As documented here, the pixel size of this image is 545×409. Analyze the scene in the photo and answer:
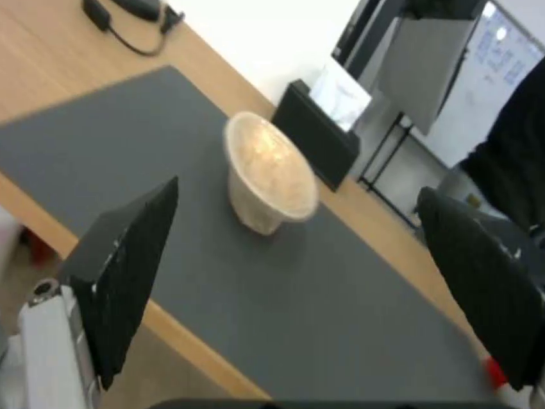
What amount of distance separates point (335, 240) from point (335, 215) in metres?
0.08

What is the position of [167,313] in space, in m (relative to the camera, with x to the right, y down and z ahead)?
(-0.100, 0.077, 0.294)

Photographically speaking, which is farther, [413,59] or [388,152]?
[388,152]

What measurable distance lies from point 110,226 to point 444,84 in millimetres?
1895

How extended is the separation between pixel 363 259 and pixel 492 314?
53.0 cm

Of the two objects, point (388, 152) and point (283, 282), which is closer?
point (283, 282)

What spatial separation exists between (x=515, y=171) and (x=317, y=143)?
1.00 m

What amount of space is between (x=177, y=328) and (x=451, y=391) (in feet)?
1.49

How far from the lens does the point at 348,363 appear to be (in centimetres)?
39.1

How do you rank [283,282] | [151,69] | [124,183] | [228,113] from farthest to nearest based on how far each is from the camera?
[228,113], [151,69], [283,282], [124,183]

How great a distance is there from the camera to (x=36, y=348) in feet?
0.21

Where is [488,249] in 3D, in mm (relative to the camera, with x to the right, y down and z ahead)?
(62, 10, 89)

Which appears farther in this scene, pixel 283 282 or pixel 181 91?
pixel 181 91

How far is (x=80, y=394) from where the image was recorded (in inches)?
2.31

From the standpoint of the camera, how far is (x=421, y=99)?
5.837ft

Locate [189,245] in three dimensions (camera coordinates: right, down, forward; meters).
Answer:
(-0.095, 0.035, 0.357)

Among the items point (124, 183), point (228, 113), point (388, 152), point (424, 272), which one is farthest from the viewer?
point (388, 152)

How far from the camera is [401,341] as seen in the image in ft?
1.65

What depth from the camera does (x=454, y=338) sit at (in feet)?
2.09

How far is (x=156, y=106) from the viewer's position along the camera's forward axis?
48.8cm

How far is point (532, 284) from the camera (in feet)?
0.25

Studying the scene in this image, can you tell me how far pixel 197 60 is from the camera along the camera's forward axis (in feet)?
2.37

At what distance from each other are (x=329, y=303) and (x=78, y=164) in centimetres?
34.0
